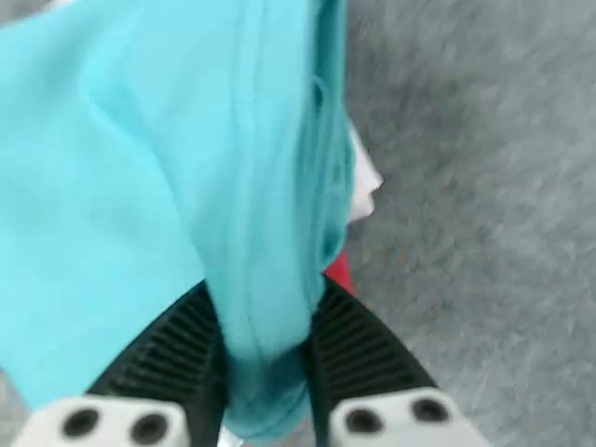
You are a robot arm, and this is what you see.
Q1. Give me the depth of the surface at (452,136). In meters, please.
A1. 0.200 m

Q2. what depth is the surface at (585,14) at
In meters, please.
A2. 0.192 m

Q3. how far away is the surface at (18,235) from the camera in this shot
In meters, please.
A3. 0.180 m

